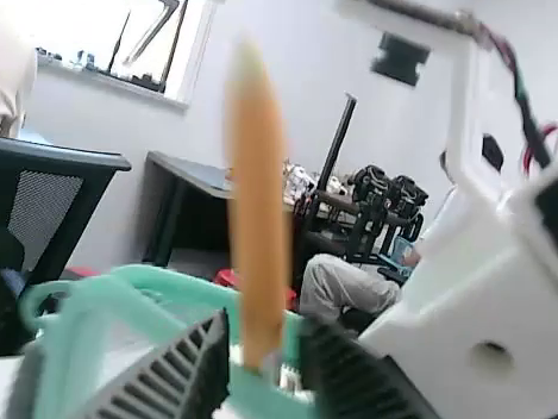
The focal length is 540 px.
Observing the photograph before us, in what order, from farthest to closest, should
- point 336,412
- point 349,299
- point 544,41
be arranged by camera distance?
point 544,41 > point 349,299 > point 336,412

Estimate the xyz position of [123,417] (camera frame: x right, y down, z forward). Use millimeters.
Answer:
(-26, 35, 90)

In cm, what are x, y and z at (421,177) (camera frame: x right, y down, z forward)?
(86.1, -19.0, 327.4)

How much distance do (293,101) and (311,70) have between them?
0.21 m

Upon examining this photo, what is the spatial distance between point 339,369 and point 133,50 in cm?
246.3

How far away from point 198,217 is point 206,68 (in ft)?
2.46

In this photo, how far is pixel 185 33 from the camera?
2.49 metres

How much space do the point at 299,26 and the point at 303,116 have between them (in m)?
0.49

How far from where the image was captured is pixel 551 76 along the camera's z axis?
9.200 ft

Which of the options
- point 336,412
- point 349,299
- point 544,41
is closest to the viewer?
point 336,412

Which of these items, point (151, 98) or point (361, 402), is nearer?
point (361, 402)

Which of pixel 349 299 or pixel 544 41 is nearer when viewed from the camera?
pixel 349 299

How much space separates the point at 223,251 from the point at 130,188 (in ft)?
1.73

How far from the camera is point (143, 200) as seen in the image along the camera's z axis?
2476 mm

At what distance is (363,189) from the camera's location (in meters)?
2.33

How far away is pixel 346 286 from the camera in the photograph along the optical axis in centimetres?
202.8

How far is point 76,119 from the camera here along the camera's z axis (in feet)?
7.57

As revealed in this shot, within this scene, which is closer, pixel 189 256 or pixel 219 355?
pixel 219 355

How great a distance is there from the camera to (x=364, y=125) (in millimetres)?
3406

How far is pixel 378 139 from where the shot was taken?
3.48m

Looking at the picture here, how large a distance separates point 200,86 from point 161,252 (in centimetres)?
84.9

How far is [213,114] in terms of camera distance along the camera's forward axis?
271.8 centimetres

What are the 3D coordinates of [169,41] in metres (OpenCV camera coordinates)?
(-0.500, -0.768, 2.455)
